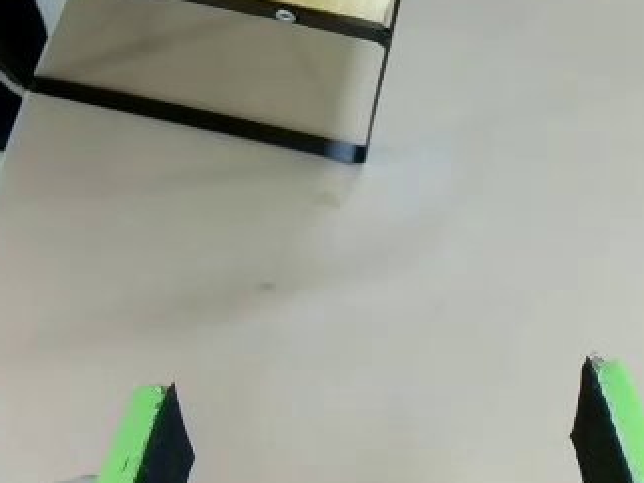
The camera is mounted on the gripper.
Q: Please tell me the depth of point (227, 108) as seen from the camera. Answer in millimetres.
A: about 404 mm
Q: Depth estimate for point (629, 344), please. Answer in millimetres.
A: about 383 mm
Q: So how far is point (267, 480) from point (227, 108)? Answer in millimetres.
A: about 207 mm
